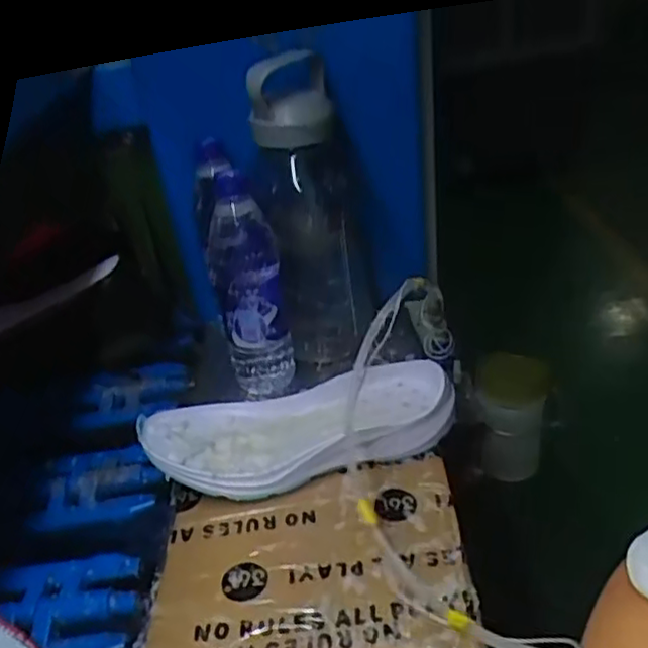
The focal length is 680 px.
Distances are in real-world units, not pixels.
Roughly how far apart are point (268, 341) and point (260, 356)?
0.104 feet

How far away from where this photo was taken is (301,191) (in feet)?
2.14

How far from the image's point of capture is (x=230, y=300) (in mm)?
640

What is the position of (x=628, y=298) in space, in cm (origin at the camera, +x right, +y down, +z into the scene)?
(108.6, -9.2, 242.0)

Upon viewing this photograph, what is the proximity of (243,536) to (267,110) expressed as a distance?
0.36 meters

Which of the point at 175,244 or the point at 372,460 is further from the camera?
the point at 175,244

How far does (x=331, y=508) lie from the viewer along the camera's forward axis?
56.1 cm

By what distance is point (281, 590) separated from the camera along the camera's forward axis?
500 mm

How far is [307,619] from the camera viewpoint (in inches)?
18.72

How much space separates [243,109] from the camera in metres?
0.61

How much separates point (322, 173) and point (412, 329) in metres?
0.22

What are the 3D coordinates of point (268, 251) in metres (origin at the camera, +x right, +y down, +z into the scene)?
(-0.052, -0.068, 0.640)

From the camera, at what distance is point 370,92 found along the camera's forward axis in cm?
66.2

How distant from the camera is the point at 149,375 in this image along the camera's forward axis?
2.639 feet

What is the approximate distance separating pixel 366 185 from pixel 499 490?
1.254 ft

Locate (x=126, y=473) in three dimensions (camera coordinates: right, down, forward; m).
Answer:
(-0.195, 0.148, 0.669)

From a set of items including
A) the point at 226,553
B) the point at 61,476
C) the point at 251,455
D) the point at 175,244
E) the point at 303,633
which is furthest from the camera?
the point at 175,244

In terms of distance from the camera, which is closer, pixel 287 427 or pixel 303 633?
pixel 303 633

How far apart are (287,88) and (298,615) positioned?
1.372 ft

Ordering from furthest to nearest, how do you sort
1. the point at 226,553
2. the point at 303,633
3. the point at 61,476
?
the point at 61,476 → the point at 226,553 → the point at 303,633

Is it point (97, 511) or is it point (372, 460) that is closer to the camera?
point (372, 460)

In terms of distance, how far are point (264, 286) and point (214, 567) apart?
0.841 ft

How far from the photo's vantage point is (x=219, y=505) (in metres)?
0.57
